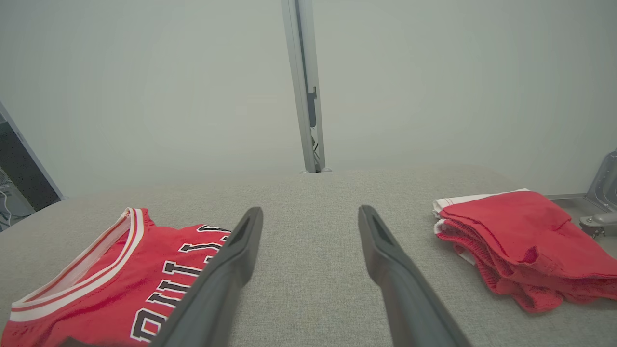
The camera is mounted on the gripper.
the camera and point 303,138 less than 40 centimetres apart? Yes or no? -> No
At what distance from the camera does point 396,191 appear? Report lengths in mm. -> 402 millimetres
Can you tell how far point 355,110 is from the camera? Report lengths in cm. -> 71.0 centimetres
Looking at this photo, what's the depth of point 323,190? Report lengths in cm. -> 43.3 centimetres
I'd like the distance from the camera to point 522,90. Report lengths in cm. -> 64.9 centimetres
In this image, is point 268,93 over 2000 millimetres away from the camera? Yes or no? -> No
